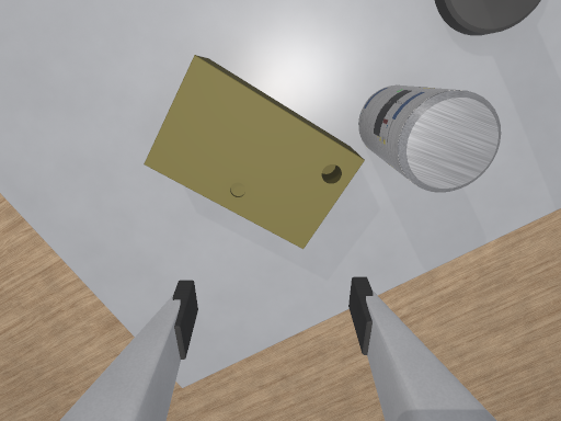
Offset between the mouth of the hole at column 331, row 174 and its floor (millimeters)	31
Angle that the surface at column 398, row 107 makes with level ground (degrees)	90
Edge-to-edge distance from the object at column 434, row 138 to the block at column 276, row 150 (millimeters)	12
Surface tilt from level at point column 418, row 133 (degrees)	1
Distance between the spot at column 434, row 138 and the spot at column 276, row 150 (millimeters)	119
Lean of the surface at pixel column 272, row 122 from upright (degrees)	90
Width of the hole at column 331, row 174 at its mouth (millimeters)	17
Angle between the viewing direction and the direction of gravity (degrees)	21
